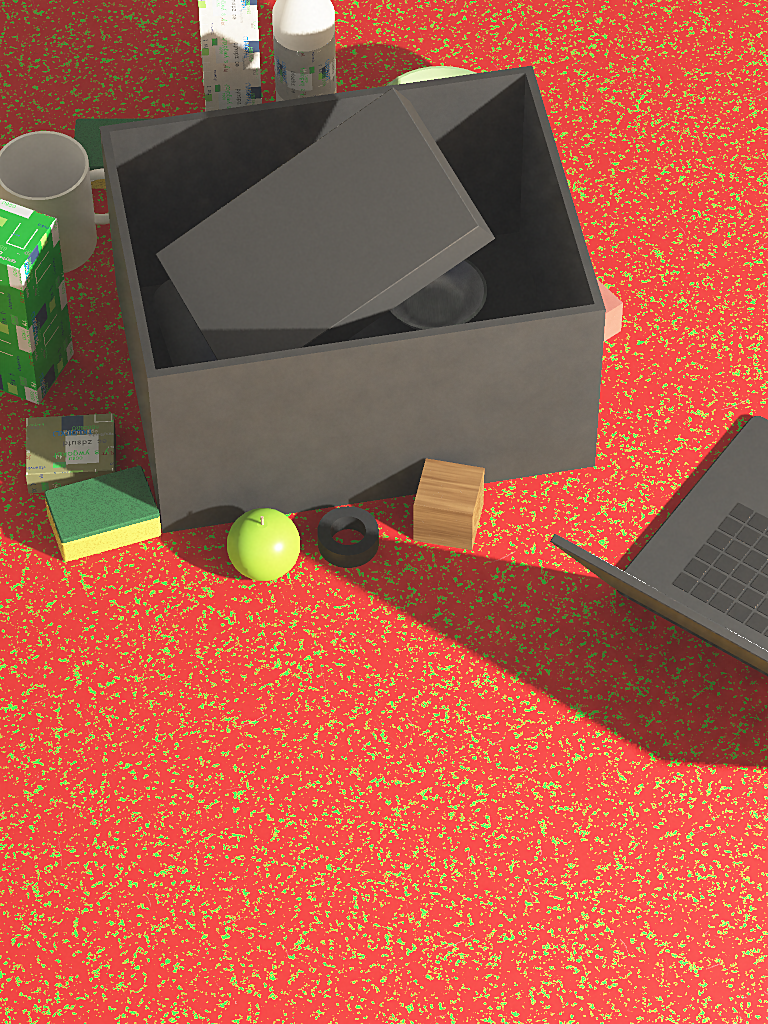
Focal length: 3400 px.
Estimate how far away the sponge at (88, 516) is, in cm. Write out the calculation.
Real size ≈ 9.4 cm
Edge pixels: (52, 527), (153, 499)
Size in pixels = √((153 − 52)² + (527 − 499)²) = 105 px
Distance = focal length × real size ÷ size in pixels = 3400 × 9.4 ÷ 105 = 304.4 cm
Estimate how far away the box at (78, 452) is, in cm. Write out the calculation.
Real size ≈ 8.1 cm
Edge pixels: (26, 455), (115, 450)
Size in pixels = √((115 − 26)² + (455 − 450)²) = 89 px
Distance = focal length × real size ÷ size in pixels = 3400 × 8.1 ÷ 89 = 309.4 cm
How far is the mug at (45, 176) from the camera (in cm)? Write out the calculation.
Real size ≈ 12.2 cm
Edge pixels: (13, 139), (96, 235)
Size in pixels = √((96 − 13)² + (235 − 139)²) = 127 px
Distance = focal length × real size ÷ size in pixels = 3400 × 12.2 ÷ 127 = 326.6 cm
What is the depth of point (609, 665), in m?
2.98
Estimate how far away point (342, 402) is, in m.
2.97
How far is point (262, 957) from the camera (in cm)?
280.8
